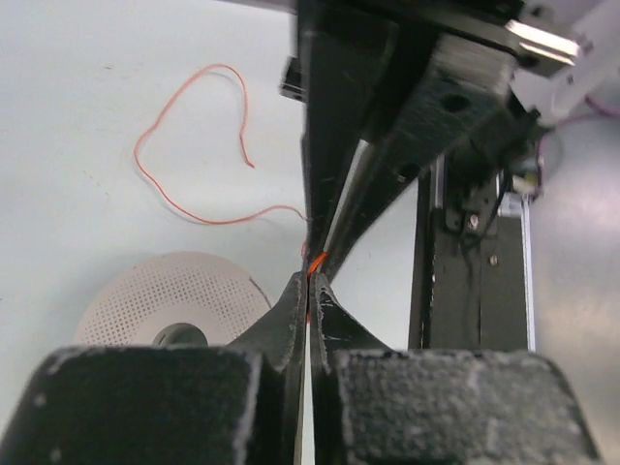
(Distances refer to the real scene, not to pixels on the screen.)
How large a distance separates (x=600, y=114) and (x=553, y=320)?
1.134 feet

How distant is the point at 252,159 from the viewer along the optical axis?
0.508 m

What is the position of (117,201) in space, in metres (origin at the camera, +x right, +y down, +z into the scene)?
(-0.246, -0.042, 0.473)

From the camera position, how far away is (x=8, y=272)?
0.434 meters

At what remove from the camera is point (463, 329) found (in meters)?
0.447

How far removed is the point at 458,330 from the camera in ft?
1.466

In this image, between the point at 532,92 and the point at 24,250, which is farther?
the point at 24,250

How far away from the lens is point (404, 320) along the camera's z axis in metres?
0.450

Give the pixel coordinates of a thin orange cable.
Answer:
[215, 223]

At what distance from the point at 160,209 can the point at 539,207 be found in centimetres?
50.2

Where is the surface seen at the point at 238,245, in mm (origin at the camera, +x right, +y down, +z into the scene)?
(-92, 12, 466)

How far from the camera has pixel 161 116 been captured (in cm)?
52.0

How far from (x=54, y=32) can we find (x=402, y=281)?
24.37 inches

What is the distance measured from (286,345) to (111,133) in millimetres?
528

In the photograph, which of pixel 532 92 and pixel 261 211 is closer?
pixel 532 92

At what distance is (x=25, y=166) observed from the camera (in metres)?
0.481

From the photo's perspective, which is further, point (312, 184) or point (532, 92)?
point (532, 92)

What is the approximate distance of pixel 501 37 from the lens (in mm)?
97
